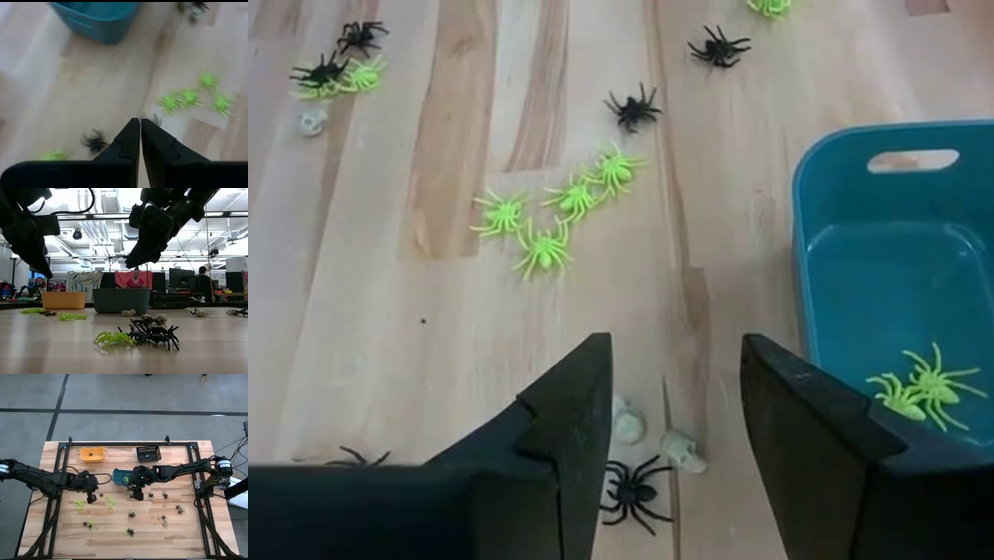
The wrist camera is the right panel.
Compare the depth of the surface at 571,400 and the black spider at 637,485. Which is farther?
black spider at 637,485

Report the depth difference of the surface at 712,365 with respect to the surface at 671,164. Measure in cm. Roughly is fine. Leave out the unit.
-4

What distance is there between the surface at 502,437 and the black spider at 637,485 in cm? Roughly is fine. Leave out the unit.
15

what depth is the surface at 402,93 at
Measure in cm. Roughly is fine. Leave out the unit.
30

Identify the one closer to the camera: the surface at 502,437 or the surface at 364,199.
surface at 502,437

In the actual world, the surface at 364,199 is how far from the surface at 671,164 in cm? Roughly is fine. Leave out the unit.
17

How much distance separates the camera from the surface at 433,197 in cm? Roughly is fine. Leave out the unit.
27

